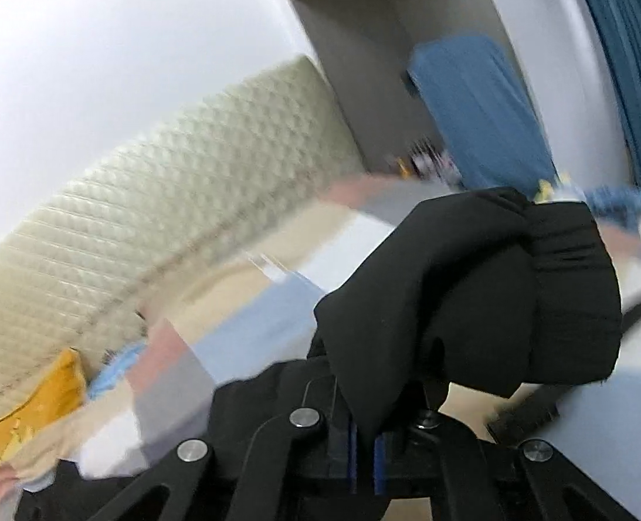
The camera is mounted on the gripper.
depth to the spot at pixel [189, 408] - 531 mm
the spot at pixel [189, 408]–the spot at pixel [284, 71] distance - 915 mm
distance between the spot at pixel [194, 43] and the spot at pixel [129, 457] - 1094 mm
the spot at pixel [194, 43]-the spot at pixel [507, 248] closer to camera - The spot at pixel [507, 248]
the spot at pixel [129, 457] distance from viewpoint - 484 mm
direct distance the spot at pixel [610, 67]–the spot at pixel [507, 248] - 1564 mm
